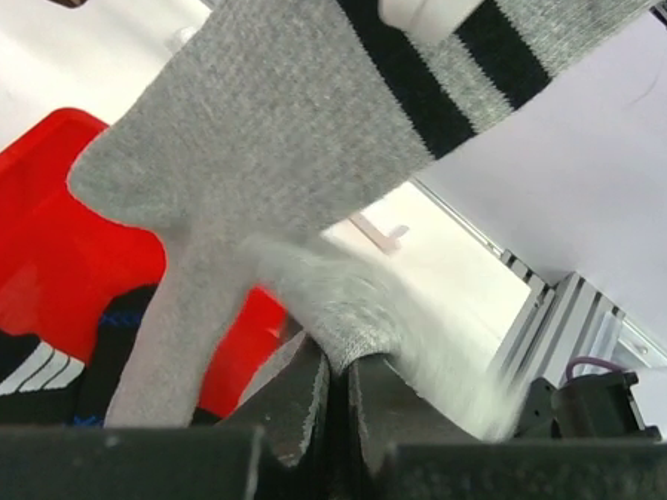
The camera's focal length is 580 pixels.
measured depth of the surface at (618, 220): 0.716 m
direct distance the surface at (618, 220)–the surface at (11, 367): 0.669 m
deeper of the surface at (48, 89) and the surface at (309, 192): The surface at (48, 89)
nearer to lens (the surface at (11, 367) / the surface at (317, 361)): The surface at (317, 361)
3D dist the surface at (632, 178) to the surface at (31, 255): 0.642 m
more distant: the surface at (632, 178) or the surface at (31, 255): The surface at (632, 178)
